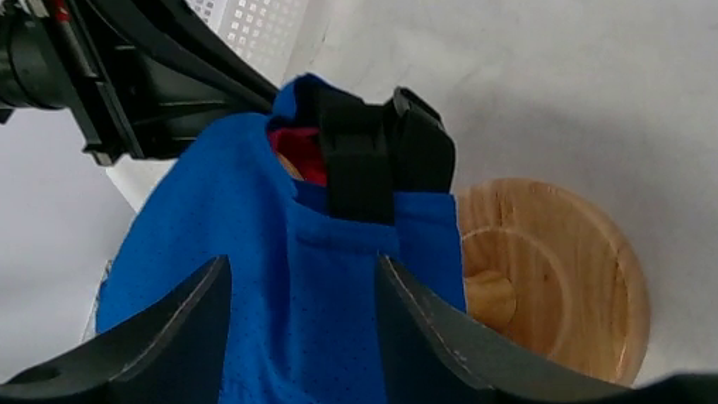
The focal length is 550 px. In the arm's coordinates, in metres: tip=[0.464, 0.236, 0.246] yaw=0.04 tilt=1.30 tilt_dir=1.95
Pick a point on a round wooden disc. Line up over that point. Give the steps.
Round wooden disc: at (568, 262)
Where the gripper would land: (620, 305)
Offset right in the image ≈ -0.023 m
Offset up in the image ≈ 0.025 m
Image right, in the arm's axes = (cos(yaw), sin(yaw)) = (cos(0.04), sin(0.04)) = (0.999, 0.040)
Image up, in the arm's axes = (-sin(yaw), cos(yaw)) = (-0.040, 0.999)
Move = offset right * image right + offset up * image up = -0.023 * (0.999, 0.040) + 0.025 * (-0.040, 0.999) = (-0.024, 0.024) m
New position = tip + move = (0.464, 0.236) + (-0.024, 0.024) = (0.440, 0.260) m
Length of the move = sqrt((-0.024)^2 + 0.024^2) = 0.034 m
Lined up before the move (within 0.02 m)? 0.034 >= 0.02, so no
